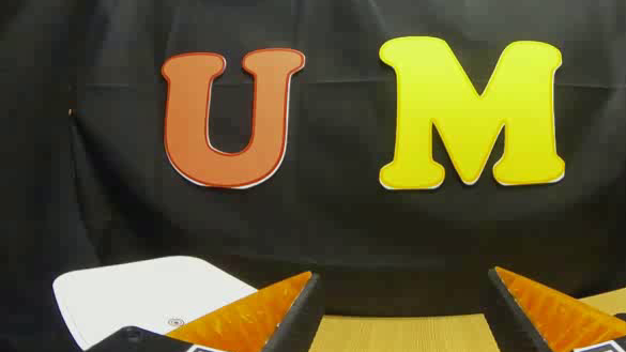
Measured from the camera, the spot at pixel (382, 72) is 22.2 inches away.
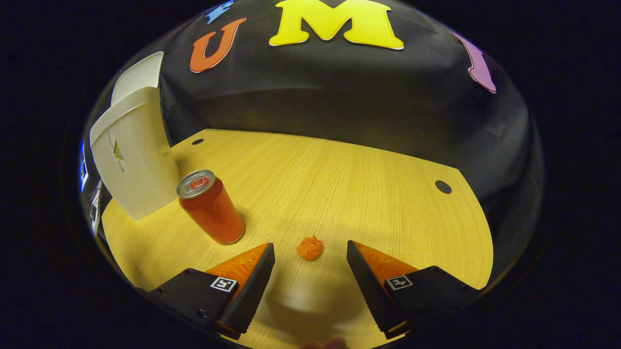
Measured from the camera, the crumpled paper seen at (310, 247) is 7.0 inches away.
